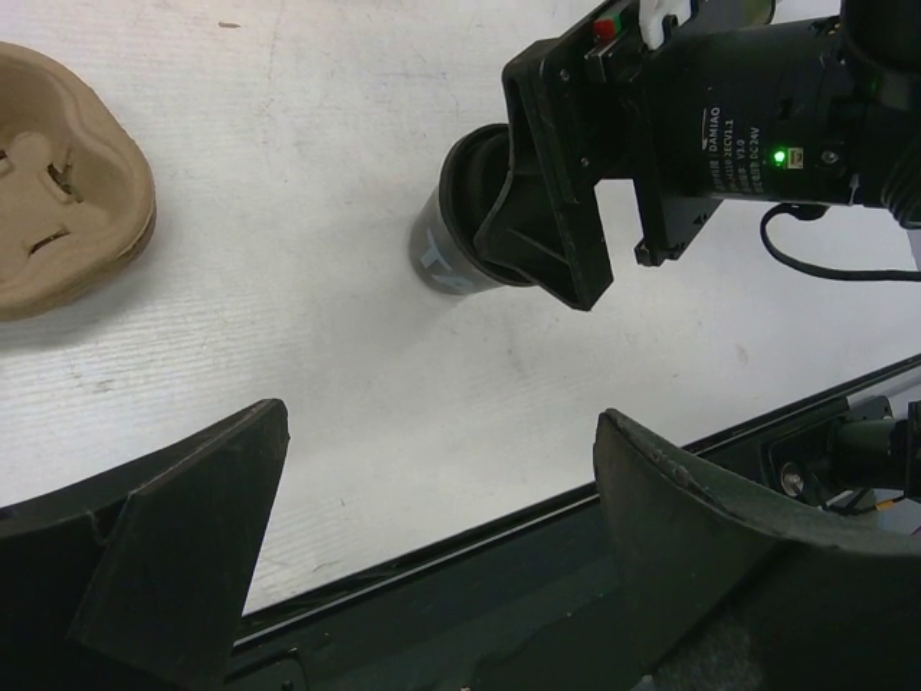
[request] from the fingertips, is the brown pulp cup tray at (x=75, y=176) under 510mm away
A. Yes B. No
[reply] A
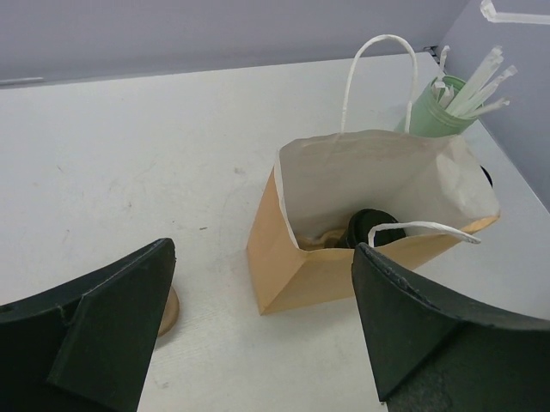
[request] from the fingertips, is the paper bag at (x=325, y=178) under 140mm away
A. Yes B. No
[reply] B
